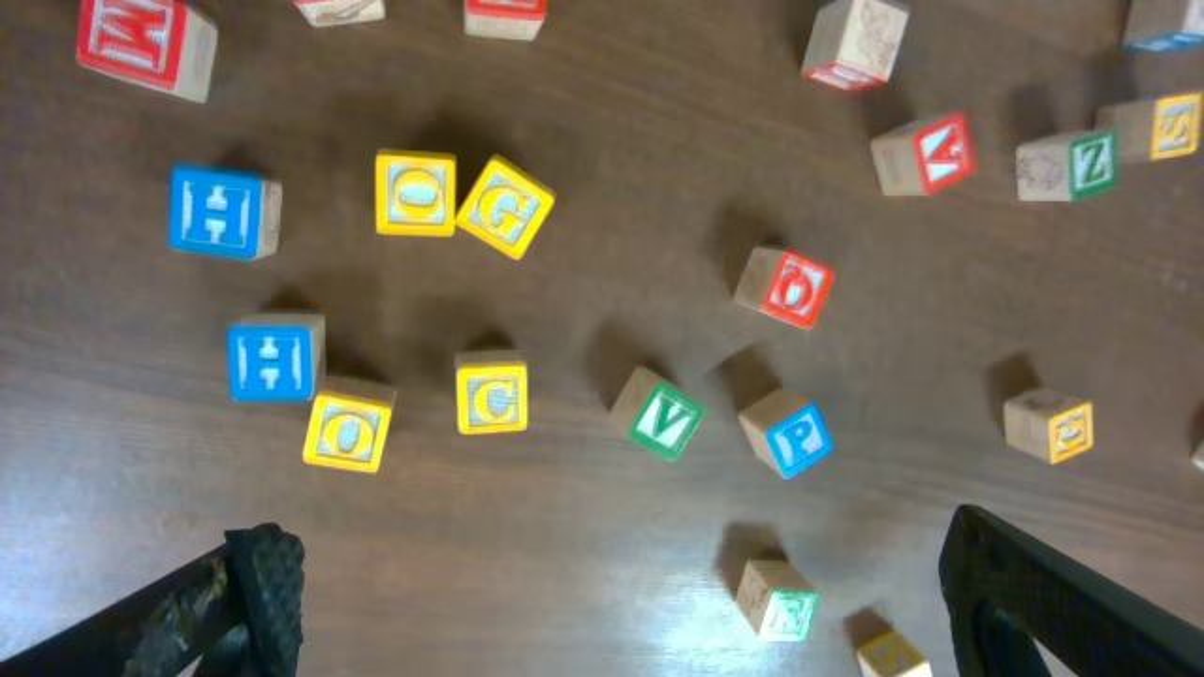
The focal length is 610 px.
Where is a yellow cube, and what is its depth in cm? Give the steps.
Pixel: (508, 205)
Edge pixels: (486, 241), (526, 175)
Apparent span = √((526 - 486)² + (241 - 175)²) = 77 px
True span ≈ 3.1 cm
Depth = focal length × true span / apparent span = 610 × 3.1 / 77 = 24.6 cm
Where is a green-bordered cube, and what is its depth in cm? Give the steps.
Pixel: (659, 414)
Edge pixels: (622, 393), (692, 437)
Apparent span = √((692 - 622)² + (437 - 393)²) = 83 px
True span ≈ 4.0 cm
Depth = focal length × true span / apparent span = 610 × 4.0 / 83 = 29.4 cm
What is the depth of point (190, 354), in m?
0.261
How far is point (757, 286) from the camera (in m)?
0.299
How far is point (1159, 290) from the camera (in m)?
0.386
